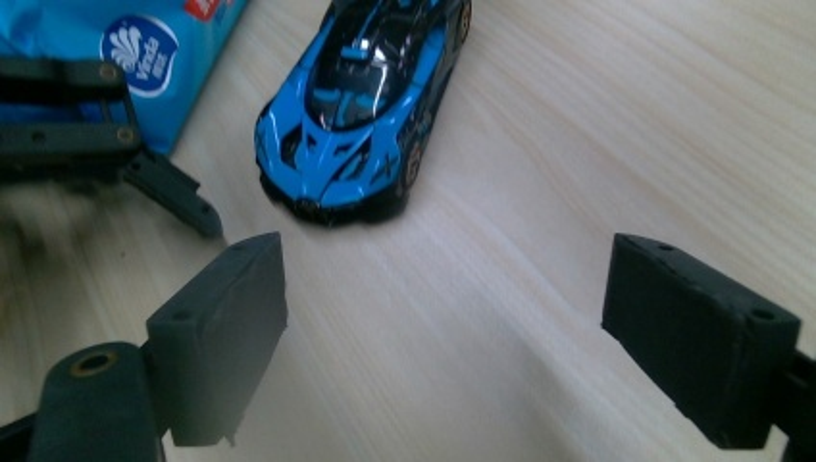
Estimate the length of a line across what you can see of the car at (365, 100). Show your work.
Real size ≈ 6.6 cm
Edges: (289, 73), (432, 125)
Size in the image = √((432 − 289)² + (125 − 73)²) = 152 px
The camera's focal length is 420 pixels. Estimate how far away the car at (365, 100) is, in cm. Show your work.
Distance = focal length × real size ÷ size in the image = 420 × 6.6 ÷ 152 = 18.2 cm
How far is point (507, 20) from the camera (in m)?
0.22
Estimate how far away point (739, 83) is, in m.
0.18
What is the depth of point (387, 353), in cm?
14.8
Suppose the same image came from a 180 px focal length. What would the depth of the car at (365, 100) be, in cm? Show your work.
Distance = focal length × real size ÷ size in the image = 180 × 6.6 ÷ 152 = 7.8 cm
